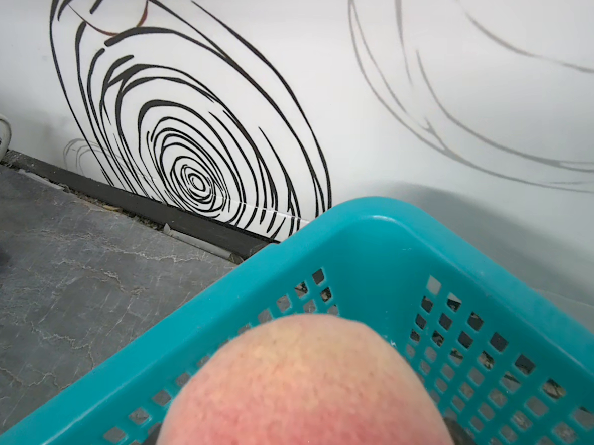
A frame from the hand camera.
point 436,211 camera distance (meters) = 0.227
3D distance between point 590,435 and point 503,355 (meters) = 0.032
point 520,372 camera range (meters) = 0.131
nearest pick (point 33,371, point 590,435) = point 590,435
